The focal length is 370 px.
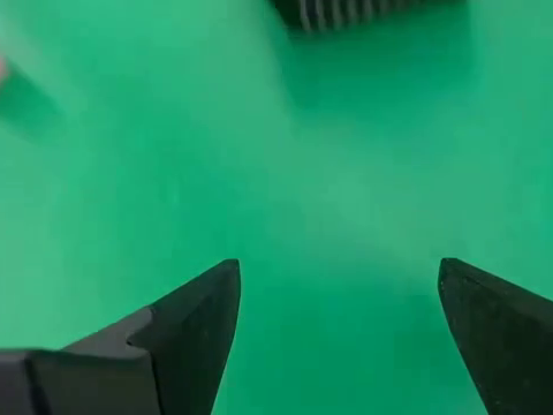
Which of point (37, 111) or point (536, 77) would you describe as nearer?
point (536, 77)

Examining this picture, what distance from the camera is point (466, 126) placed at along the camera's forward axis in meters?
0.144

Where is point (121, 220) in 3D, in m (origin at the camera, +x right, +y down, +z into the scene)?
(-0.068, 0.006, 0.170)

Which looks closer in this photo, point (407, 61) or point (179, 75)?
point (407, 61)

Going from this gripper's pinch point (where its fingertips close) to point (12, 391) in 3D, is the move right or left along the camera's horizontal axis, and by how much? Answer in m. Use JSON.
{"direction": "left", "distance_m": 0.044}

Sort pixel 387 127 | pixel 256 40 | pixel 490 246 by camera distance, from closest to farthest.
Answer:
pixel 490 246 < pixel 387 127 < pixel 256 40

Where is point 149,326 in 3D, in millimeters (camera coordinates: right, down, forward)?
(-22, 21, 67)

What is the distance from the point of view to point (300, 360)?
0.460 feet

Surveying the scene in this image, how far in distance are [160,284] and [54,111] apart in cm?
10.7

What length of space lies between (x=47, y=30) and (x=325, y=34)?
0.491 feet

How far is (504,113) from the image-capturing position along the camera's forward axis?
0.142 meters

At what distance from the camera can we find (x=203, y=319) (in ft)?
0.255

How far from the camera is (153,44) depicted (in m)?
0.189

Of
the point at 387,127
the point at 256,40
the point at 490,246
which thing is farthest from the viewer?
the point at 256,40

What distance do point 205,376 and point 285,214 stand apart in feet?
0.271

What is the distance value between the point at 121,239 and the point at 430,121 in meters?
0.141

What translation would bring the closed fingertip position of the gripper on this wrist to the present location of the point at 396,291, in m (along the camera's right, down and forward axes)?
(0.027, 0.012, 0.028)

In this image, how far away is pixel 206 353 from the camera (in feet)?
0.262

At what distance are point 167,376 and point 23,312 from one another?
5.58 inches

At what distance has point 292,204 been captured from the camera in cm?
15.3

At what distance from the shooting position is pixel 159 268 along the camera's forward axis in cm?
16.1

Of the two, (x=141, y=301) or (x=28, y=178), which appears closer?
(x=141, y=301)

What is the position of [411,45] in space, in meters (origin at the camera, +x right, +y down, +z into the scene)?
(0.059, -0.070, 0.157)

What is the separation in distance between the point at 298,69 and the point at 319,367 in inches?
4.93

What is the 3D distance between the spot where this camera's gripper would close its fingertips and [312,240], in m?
0.041

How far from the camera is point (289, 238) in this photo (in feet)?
0.494

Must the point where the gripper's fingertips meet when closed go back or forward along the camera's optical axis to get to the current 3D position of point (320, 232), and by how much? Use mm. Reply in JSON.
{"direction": "forward", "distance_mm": 40}
